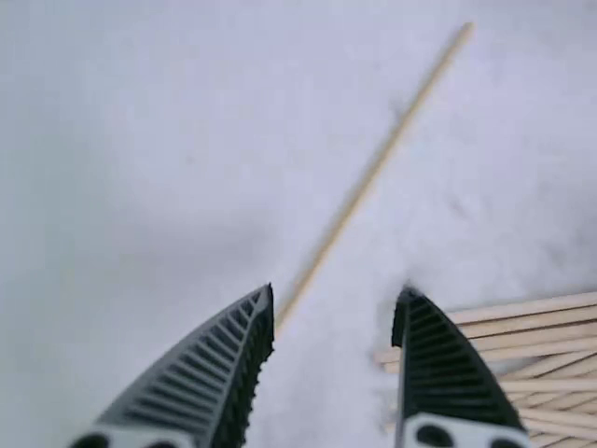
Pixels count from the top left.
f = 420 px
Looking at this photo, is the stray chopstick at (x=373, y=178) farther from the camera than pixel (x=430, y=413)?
yes

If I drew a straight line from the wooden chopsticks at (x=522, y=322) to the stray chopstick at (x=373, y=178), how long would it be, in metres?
about 0.096 metres

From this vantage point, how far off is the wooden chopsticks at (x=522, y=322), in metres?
about 0.195 metres

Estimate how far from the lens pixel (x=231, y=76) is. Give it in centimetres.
about 21.9 centimetres

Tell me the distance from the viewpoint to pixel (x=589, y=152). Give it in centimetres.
about 19.2 centimetres

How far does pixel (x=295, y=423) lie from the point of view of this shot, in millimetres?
about 214 millimetres

